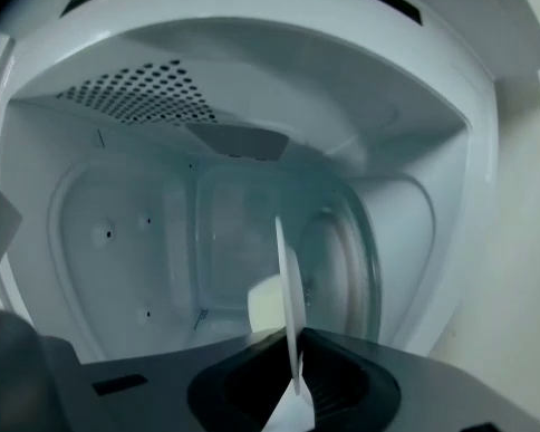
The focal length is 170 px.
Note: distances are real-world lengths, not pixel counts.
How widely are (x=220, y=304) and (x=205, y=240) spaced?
105mm

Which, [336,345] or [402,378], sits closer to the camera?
[402,378]

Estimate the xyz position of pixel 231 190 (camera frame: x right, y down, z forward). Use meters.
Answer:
(-0.054, -0.036, 0.242)

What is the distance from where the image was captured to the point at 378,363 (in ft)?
0.146

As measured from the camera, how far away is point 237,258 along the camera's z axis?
0.249 m

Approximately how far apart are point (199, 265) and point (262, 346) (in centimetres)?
21.1

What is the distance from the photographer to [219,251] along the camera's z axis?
0.250 meters

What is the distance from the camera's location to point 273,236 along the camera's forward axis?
9.50 inches

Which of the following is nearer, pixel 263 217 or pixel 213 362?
pixel 213 362

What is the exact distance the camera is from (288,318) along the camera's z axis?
89 mm

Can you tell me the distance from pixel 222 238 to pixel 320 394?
221 mm

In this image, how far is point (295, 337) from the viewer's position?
0.277ft

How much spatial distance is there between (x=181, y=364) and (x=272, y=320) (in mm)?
69

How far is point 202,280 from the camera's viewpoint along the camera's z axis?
0.253 meters

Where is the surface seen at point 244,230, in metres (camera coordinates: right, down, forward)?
(-0.036, 0.020, 0.245)

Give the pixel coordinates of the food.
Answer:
[262, 301]

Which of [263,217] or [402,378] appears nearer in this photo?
[402,378]

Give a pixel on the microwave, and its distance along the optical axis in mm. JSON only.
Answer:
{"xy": [227, 180], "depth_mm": 239}

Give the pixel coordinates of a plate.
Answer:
(281, 291)

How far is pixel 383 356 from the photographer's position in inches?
1.90
